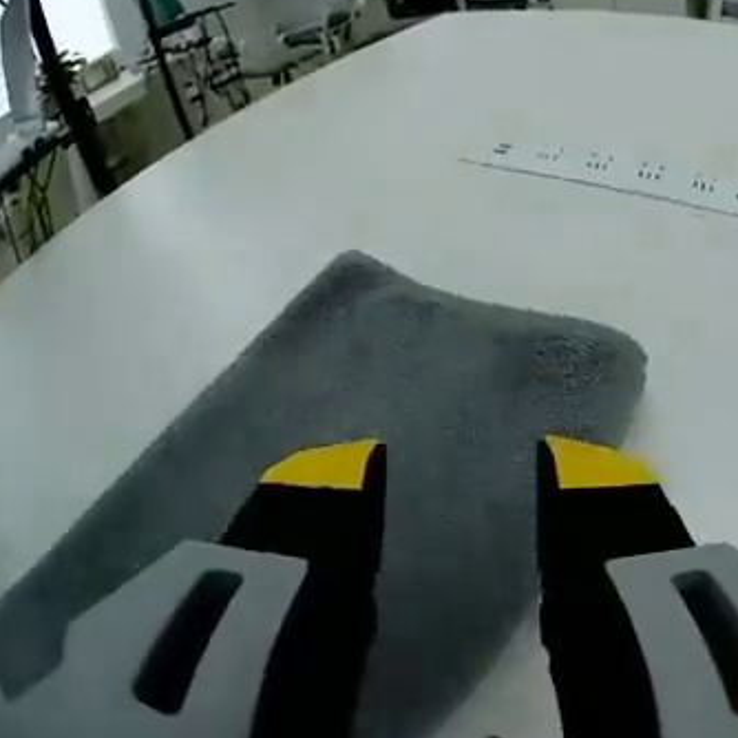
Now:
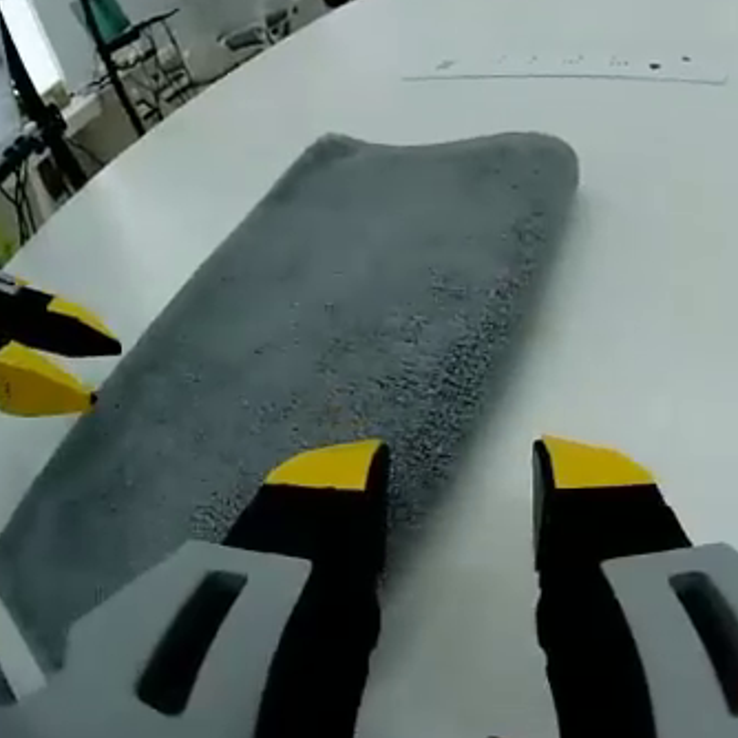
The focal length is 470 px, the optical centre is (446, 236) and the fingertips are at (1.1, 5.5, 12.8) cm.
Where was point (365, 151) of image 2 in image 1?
[395, 286]
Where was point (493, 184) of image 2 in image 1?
[543, 383]
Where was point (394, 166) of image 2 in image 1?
[426, 323]
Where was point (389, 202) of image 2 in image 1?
[410, 378]
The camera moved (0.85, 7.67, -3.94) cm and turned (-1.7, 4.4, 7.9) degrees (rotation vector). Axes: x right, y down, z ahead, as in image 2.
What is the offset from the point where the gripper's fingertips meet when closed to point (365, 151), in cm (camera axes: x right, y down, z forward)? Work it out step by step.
Same point in image 1: (395, 286)
Lens distortion: small
Corrected for the turn = (395, 286) rotated by (1.7, -4.4, -7.9) degrees = (365, 282)
Shift in y = 282 - 151 = 131 px
Pixels from centre = 282 - 236 = 46 px
Depth = (focal length * move down - pixels from centre * move ahead) / shift = (470 * 7.67 - 46 * (-3.94)) / 131 = (3604.9 - (-181.24)) / 131 = 3786.14 / 131 = 28.9 cm
Right of the camera = (x - centre x) * depth / focal length = (365 - 446) * 28.9 / 470 = -5.0 cm
Down from the camera = (y - centre y) * depth / focal length = (151 - 236) * 28.9 / 470 = -5.2 cm
From the fingertips = (right, down, depth) - fingertips = (-5.0, -5.2, 28.9) - (1.1, 5.5, 12.8) = (-6.1, -10.7, 16.1) cm
Would closing now pinch that exact spot? no
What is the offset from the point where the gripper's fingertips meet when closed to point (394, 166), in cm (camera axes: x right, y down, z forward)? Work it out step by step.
Same point in image 1: (426, 323)
Lens distortion: small
Corrected for the turn = (426, 323) rotated by (1.7, -4.4, -7.9) degrees = (401, 314)
Shift in y = 314 - 166 = 148 px
Pixels from centre = 314 - 236 = 78 px
Depth = (focal length * move down - pixels from centre * move ahead) / shift = (470 * 7.67 - 78 * (-3.94)) / 148 = (3604.9 - (-307.32)) / 148 = 3912.22 / 148 = 26.4 cm
Right of the camera = (x - centre x) * depth / focal length = (394 - 446) * 26.4 / 470 = -2.9 cm
Down from the camera = (y - centre y) * depth / focal length = (166 - 236) * 26.4 / 470 = -3.9 cm
From the fingertips = (right, down, depth) - fingertips = (-2.9, -3.9, 26.4) - (1.1, 5.5, 12.8) = (-4.0, -9.4, 13.6) cm
Would closing now pinch that exact spot? no
